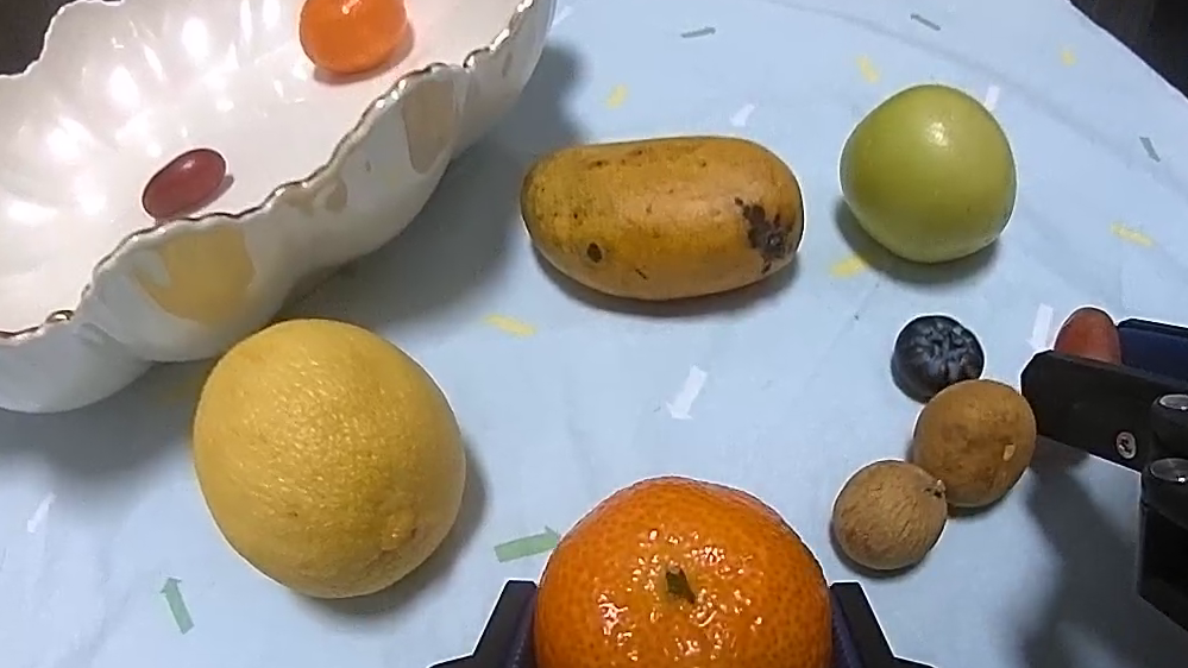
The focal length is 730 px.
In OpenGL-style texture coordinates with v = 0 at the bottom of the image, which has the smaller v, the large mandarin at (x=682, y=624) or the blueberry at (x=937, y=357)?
the large mandarin
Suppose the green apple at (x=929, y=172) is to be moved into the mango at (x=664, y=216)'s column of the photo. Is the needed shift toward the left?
yes
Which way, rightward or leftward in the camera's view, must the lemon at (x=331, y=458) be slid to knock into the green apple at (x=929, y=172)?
rightward
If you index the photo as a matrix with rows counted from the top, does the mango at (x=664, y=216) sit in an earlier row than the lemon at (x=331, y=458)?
yes
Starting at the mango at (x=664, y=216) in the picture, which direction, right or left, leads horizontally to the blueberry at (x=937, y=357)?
right
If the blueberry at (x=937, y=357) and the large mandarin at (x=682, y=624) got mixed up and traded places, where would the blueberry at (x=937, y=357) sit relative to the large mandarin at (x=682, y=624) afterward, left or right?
left
